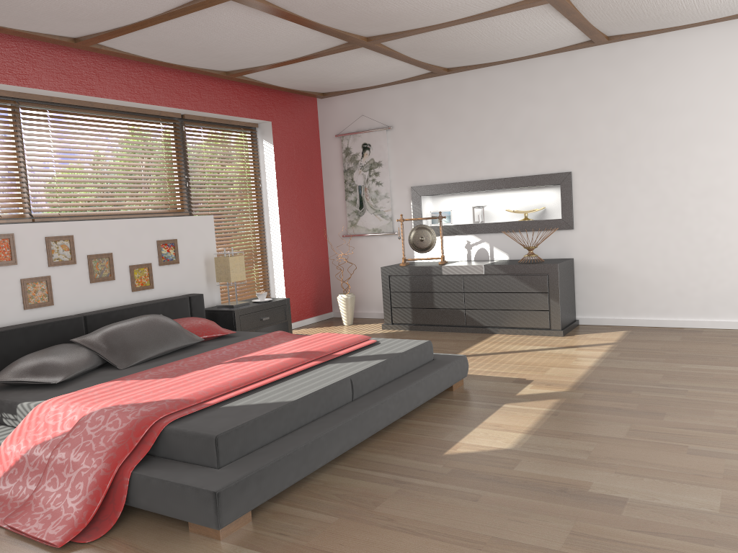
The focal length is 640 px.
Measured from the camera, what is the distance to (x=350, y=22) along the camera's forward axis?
413 centimetres

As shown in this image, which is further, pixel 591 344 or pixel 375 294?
pixel 375 294

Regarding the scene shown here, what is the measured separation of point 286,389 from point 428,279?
308 cm

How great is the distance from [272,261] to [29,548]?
14.5ft

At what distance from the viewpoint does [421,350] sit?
12.6 ft

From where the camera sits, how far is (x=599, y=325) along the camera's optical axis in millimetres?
5657

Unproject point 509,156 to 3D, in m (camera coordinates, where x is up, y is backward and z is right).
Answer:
(1.11, -5.93, 1.30)

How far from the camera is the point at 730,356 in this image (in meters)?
4.27

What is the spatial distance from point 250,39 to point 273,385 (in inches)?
96.5

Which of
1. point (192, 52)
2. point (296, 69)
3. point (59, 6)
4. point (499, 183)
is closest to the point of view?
point (59, 6)

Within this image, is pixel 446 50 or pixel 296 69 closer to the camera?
pixel 446 50

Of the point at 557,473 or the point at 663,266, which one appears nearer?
the point at 557,473

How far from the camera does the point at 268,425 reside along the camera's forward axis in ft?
8.68

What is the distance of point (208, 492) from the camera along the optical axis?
2.21 m

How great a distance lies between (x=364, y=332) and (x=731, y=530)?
4.23 m

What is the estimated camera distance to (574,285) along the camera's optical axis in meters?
5.67

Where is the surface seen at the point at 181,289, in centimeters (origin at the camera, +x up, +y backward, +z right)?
(-10, -522, -153)

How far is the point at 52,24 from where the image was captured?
149 inches

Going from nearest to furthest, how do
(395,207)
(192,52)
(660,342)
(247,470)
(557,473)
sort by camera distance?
1. (247,470)
2. (557,473)
3. (192,52)
4. (660,342)
5. (395,207)

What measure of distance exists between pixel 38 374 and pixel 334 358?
5.15 feet

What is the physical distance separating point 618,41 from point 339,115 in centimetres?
290

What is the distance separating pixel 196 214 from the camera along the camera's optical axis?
573cm

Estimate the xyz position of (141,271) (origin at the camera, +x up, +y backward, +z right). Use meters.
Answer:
(0.04, -4.88, -1.74)
